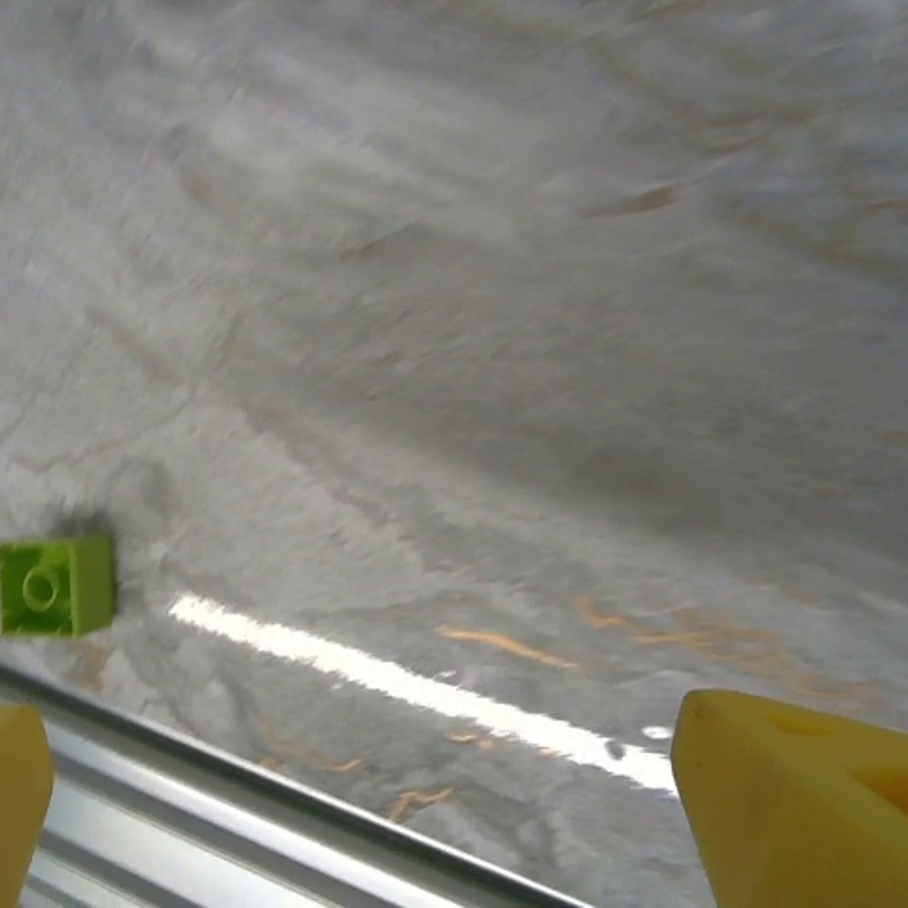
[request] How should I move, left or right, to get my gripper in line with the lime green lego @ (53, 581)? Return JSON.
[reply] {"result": "left"}
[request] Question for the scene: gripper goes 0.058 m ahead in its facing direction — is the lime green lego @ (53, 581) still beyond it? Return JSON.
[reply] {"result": true}
